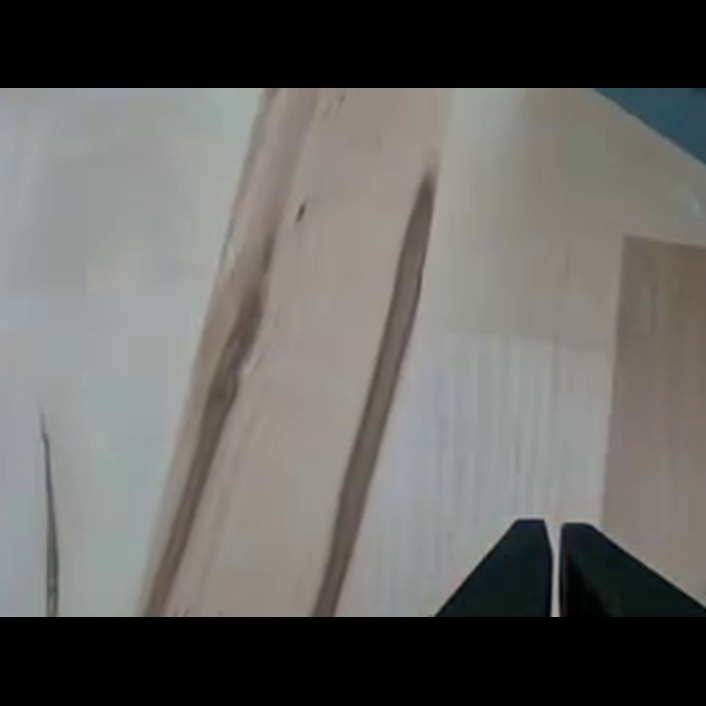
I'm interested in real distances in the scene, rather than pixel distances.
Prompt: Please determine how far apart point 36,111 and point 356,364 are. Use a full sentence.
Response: Measured point to point, point 36,111 and point 356,364 are 0.095 metres apart.

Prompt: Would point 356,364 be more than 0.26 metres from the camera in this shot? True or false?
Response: false

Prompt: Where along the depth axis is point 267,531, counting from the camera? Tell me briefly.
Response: The distance between the lens and point 267,531 is 0.163 metres.

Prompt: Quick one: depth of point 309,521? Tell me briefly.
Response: From the lens, point 309,521 is about 0.162 metres away.

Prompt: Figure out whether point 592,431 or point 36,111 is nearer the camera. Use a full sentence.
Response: Looking at point 36,111 and point 592,431, the camera sits closer to point 592,431.

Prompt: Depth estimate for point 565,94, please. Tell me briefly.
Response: The camera sees point 565,94 at a depth of 0.192 metres.

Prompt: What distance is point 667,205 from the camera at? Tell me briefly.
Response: Along the camera's viewing axis, point 667,205 is 0.180 metres out.

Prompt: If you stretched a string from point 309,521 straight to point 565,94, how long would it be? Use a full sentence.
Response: The vector from point 309,521 to point 565,94 has a length of 0.116 metres.

